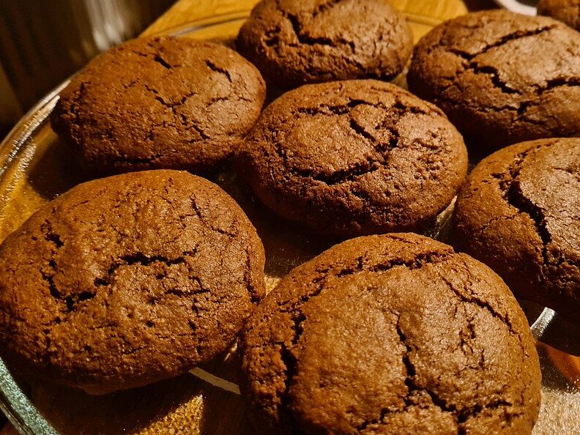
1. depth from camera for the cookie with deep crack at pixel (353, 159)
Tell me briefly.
Looks like 26.9cm.
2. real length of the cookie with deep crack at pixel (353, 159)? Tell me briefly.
Somewhere around 8.3cm.
